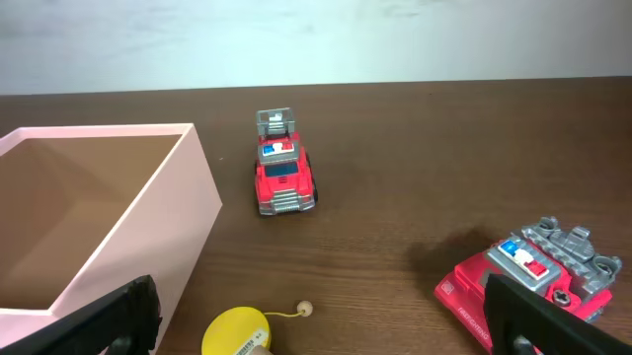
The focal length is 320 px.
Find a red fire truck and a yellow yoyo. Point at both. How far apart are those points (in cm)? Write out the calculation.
Red fire truck: at (283, 177), depth ≈ 31.7 cm
Yellow yoyo: at (237, 333), depth ≈ 23.3 cm
Difference in the image plane ≈ 11.8 cm
Depth difference = 31.7 - 23.3 = 8.4 cm
Distance = √(difference in the image plane² + depth difference²) = √(11.8² + 8.4²) = 14.5 cm
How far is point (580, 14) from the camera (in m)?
0.503
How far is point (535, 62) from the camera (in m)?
0.551
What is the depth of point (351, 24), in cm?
54.7
